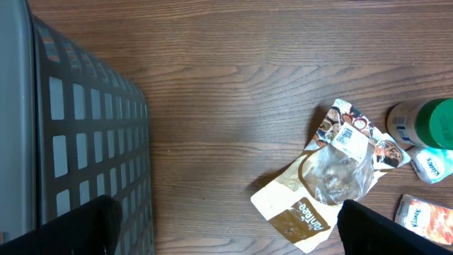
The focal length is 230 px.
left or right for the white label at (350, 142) Right
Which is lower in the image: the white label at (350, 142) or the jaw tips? The jaw tips
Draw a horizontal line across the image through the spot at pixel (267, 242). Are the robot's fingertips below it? No
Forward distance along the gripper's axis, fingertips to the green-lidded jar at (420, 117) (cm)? 19.9 centimeters
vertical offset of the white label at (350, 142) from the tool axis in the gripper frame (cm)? Down 8.6 centimeters
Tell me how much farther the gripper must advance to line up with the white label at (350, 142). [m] 0.209 meters
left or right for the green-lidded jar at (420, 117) Right
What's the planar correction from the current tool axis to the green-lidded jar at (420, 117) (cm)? Right 24.9 centimeters, then down 4.4 centimeters
